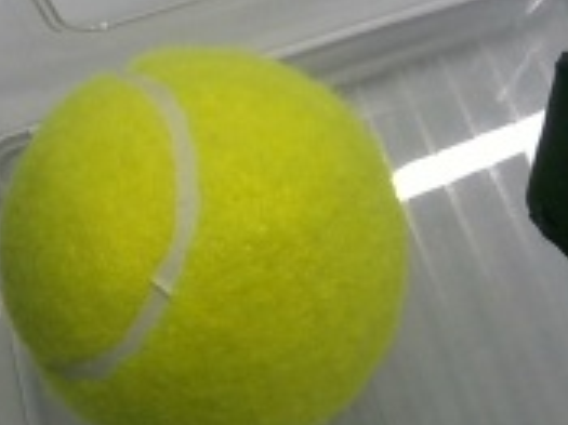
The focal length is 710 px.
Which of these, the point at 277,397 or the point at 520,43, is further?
the point at 520,43

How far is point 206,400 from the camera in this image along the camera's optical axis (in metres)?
0.10

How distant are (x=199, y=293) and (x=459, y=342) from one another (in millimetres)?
80

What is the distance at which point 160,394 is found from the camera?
0.307ft

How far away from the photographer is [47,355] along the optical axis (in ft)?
0.32

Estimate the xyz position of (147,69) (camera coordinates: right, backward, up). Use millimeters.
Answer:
(-20, -99, 21)

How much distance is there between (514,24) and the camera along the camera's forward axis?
0.555 ft

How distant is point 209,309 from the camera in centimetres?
8.9

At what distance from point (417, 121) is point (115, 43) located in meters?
0.07

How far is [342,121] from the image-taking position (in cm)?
10.5

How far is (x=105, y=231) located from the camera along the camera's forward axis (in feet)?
0.29

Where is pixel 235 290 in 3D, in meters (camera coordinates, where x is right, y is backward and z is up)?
(-0.006, -0.090, -0.010)

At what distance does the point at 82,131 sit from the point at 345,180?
0.04 m

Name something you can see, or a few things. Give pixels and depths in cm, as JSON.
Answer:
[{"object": "yellow tennis ball", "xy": [202, 251], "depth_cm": 8.8}]

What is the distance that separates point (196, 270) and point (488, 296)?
3.35 inches

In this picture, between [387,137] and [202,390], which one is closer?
[202,390]

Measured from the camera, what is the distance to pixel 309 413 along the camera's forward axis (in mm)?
103
